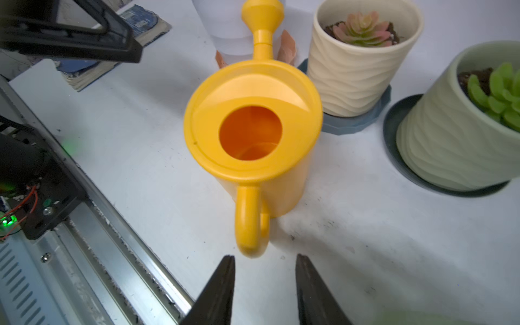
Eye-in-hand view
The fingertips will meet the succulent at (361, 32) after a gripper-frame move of 103 millimeters right, 116 millimeters up and 166 millimeters forward.
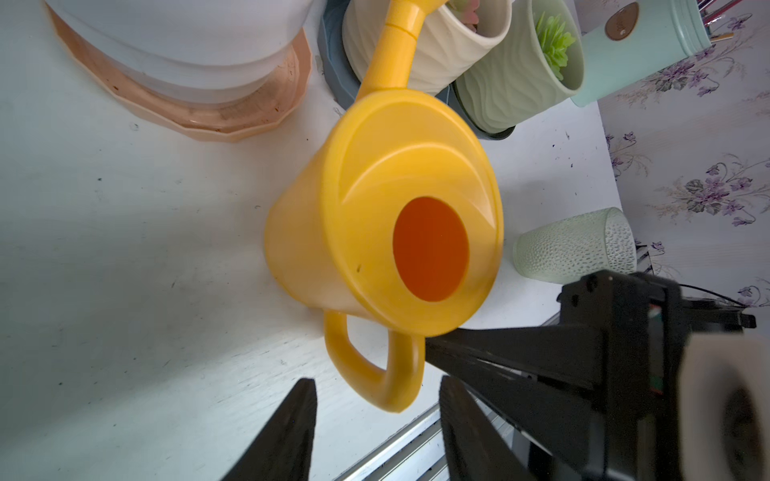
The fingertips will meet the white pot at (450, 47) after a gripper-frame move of 46 millimeters right, 112 millimeters up and 150 millimeters forward.
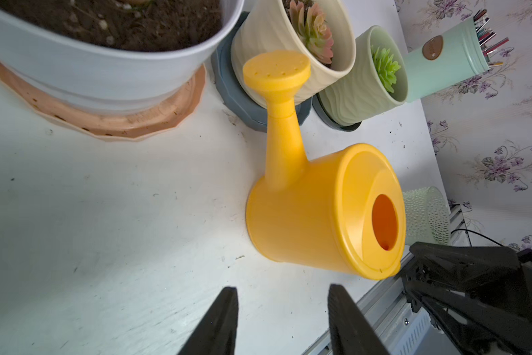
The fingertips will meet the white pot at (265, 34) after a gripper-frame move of 17 millimeters left, 95 millimeters up and 160 millimeters forward.
